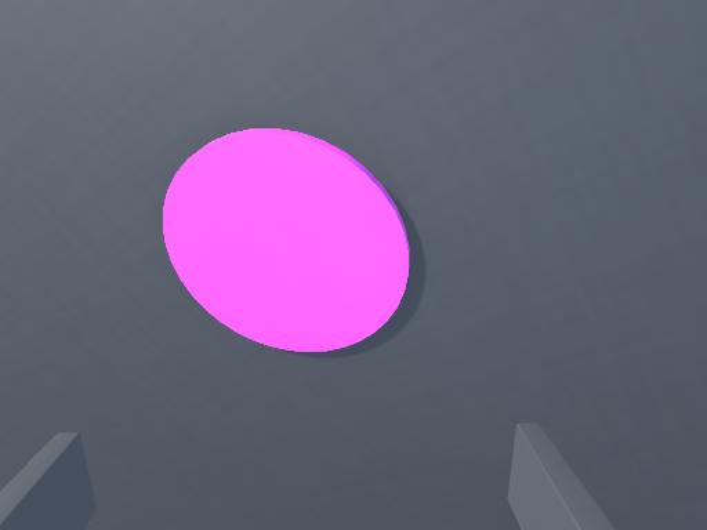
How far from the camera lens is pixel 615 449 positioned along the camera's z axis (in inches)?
7.75

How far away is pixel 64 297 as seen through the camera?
0.691 feet

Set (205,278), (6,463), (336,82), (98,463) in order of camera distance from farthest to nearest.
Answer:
(6,463) > (98,463) > (205,278) > (336,82)

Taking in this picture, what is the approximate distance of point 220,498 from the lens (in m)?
0.286

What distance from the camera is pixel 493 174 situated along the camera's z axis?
14.2 centimetres

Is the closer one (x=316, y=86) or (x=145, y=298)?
(x=316, y=86)

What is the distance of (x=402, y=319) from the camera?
180mm

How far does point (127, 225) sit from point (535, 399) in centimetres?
18.2

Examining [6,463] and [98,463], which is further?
[6,463]

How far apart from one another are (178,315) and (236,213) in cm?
6.8

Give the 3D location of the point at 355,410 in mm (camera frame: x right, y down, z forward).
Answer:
(1, 70, 215)

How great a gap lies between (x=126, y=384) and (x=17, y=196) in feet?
0.354

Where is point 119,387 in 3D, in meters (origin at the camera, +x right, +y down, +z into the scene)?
(-0.125, 0.065, 0.241)

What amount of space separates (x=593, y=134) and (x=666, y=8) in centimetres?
3.3

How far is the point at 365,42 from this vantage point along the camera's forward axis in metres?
0.128

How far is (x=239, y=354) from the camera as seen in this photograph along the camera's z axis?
0.686 ft

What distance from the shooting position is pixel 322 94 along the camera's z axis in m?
0.138
